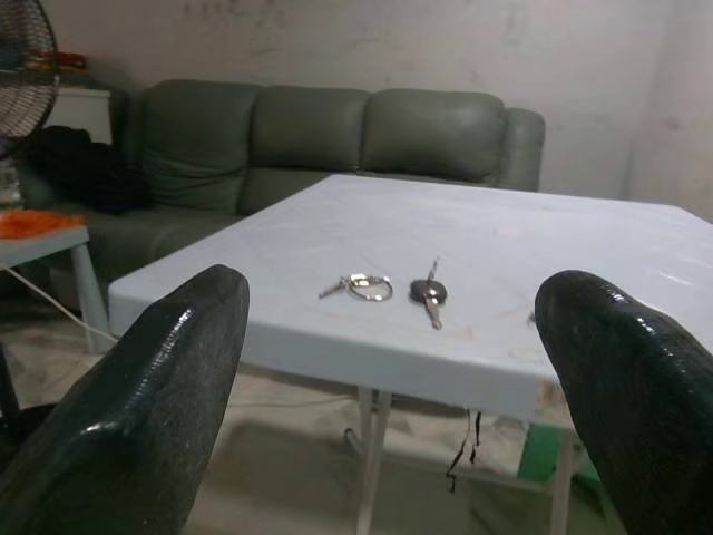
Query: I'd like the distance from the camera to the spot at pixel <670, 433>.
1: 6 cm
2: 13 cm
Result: 1
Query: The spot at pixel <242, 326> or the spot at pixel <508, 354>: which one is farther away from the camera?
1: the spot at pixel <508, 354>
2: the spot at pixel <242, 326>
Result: 1
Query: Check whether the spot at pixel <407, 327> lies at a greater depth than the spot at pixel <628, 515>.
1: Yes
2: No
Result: 1
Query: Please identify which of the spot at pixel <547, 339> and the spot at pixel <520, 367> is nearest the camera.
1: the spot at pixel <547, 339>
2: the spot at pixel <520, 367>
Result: 1
